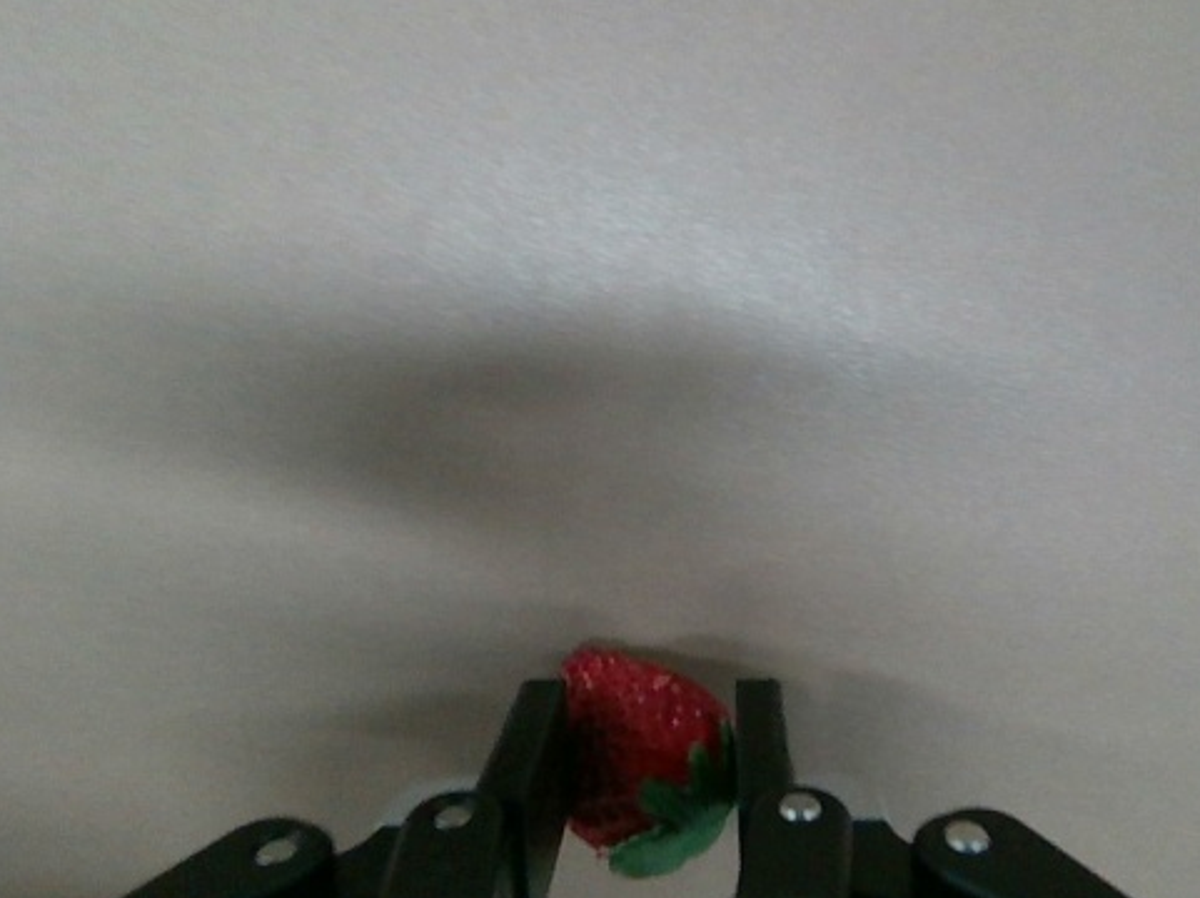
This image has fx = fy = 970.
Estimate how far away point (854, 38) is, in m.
0.179
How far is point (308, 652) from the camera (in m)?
0.176
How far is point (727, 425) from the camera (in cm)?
18.1
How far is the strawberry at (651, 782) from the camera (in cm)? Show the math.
Actual span: about 3.2 cm
Edge pixels: (645, 661), (656, 873)
Span in pixels = sqrt((656 - 645)^2 + (873 - 661)^2) = 212 px
Distance from the camera = focal length * actual span / span in pixels = 970 * 3.2 / 212 = 14.6 cm
